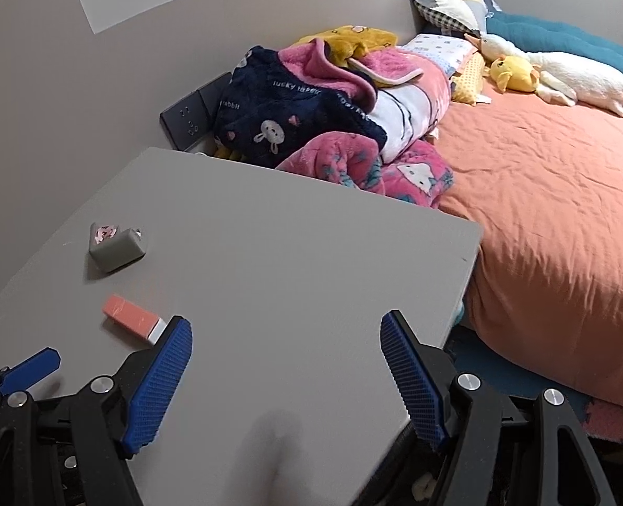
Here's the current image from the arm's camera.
**Question:** How far is it from the surface at (197, 71) over to the surface at (180, 62)?
Options: 4.2 centimetres | 8.8 centimetres | 6.1 centimetres | 12.7 centimetres
**Answer:** 4.2 centimetres

**Question:** How far does the camera sit from the surface at (80, 4)?
Options: 13.9 centimetres | 4.0 centimetres | 25.9 centimetres | 7.5 centimetres
**Answer:** 25.9 centimetres

**Question:** So how far away from us is the surface at (197, 71) in this picture?
Options: 48.4 centimetres | 33.3 centimetres | 70.5 centimetres
**Answer:** 48.4 centimetres

**Question:** Is the surface at (180, 62) more distant from the camera than 20 centimetres?
Options: No | Yes
**Answer:** Yes

**Question:** What's the z-distance of the surface at (290, 426) from the camera?
Options: 16.7 centimetres | 7.1 centimetres | 10.9 centimetres
**Answer:** 16.7 centimetres

**Question:** Can you tell if the surface at (226, 291) is more than 56 centimetres away from the camera?
Options: No | Yes
**Answer:** No

**Question:** In terms of depth, which comes first from the camera: the surface at (449, 11) or the surface at (282, 121)?
Options: the surface at (449, 11) | the surface at (282, 121)
**Answer:** the surface at (282, 121)

